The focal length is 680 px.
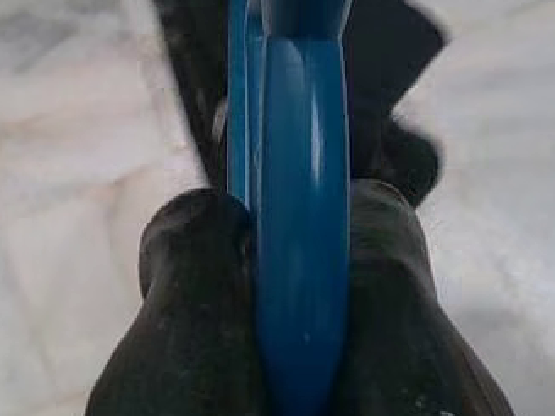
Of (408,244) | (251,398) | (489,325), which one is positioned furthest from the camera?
(489,325)

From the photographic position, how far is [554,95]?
85.9 cm

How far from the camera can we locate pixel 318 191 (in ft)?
0.221

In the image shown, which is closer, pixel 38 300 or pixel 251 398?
pixel 251 398

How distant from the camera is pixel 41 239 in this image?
89.3 centimetres

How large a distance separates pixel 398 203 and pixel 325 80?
24 millimetres

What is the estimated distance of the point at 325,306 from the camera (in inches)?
2.57

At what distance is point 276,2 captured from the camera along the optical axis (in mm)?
70

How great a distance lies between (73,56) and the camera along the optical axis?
980 mm

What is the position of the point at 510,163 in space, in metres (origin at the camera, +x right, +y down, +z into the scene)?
(0.274, -0.053, 0.836)

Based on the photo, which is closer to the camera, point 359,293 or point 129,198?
point 359,293

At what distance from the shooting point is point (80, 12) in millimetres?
1005

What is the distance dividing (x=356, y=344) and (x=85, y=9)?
103.4 cm

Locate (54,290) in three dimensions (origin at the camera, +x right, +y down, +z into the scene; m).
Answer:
(-0.290, 0.107, 0.868)

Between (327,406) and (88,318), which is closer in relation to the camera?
(327,406)

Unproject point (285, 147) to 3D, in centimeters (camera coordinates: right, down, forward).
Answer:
(0.1, -0.6, 6.9)

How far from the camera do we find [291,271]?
0.216 feet

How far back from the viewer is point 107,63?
0.968 metres

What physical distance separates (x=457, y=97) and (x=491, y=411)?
0.863 meters

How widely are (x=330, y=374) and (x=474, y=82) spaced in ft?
2.868

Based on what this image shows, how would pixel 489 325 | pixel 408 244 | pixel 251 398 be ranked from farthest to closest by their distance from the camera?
pixel 489 325, pixel 408 244, pixel 251 398
